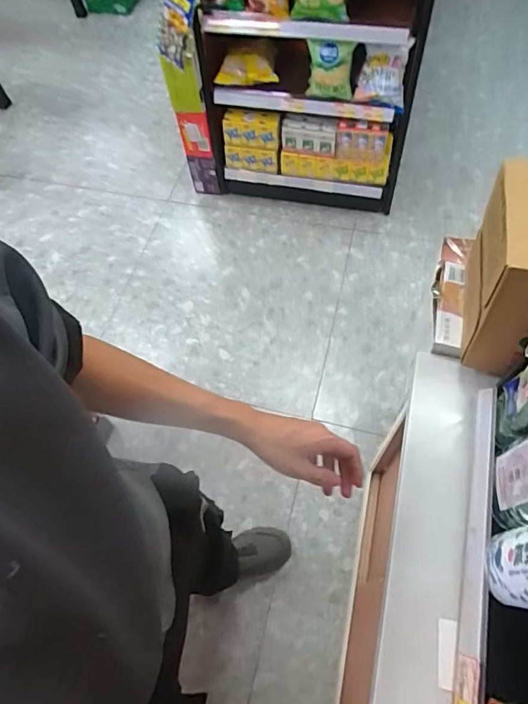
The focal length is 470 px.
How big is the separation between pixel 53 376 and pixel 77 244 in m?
1.73

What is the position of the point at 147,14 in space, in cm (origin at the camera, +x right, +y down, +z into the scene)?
(-59.5, -172.1, 228.1)

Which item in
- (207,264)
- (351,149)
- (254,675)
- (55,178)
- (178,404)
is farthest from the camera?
(55,178)

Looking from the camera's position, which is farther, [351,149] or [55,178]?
[55,178]

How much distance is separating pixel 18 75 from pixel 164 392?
2.50m

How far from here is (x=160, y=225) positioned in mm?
1902

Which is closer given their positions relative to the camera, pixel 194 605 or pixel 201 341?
pixel 194 605

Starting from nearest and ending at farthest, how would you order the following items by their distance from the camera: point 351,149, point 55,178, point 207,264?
point 351,149 → point 207,264 → point 55,178

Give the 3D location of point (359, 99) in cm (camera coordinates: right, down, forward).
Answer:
(31.1, -82.3, 146.6)

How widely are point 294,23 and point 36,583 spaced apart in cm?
144.2

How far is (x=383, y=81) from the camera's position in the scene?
4.621 ft

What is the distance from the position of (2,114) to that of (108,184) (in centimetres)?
70.3

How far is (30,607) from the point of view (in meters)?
0.27

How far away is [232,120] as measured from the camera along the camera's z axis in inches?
62.78

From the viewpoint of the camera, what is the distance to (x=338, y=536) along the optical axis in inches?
54.37

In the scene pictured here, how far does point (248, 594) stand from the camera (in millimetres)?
1335

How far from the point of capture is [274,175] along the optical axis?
1.74 metres

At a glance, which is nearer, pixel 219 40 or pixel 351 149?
pixel 219 40

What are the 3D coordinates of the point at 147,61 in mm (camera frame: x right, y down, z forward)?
(-567, -1410, 2192)

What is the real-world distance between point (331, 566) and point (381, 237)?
117.6cm

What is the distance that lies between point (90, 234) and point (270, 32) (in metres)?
1.02

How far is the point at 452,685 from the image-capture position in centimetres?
52.7

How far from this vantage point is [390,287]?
1701mm
